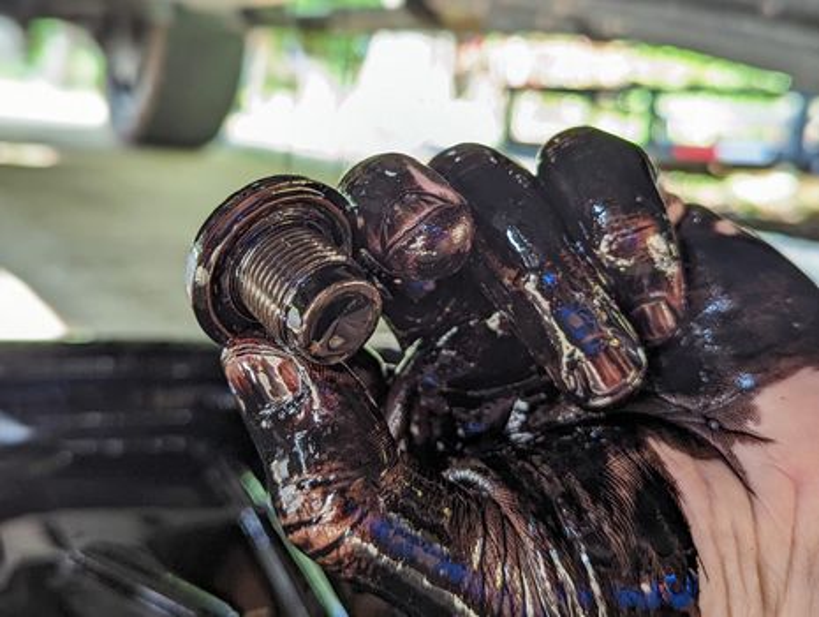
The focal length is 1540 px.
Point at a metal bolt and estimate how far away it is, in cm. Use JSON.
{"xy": [282, 270], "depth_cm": 19.0}
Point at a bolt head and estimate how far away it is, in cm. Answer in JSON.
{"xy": [236, 228], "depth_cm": 19.8}
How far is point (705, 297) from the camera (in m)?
0.234
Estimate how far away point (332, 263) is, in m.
0.191
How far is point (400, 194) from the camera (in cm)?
20.8
